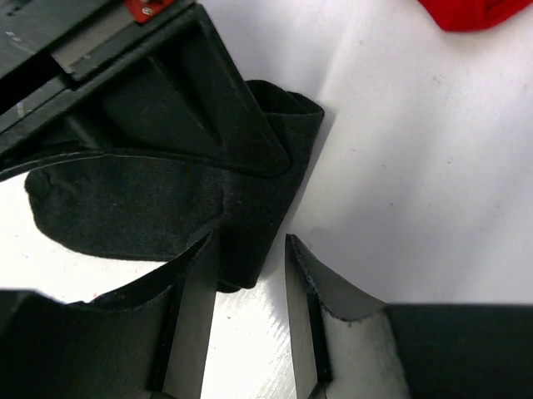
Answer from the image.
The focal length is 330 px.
From the camera's view, to which side is the gripper displaced from the soft black fabric sock seen at (110, 207), left or right?

Right

In the camera image, which one lacks the other on its right side: the soft black fabric sock seen at (110, 207) or the red sock seen at (455, 16)?

The red sock

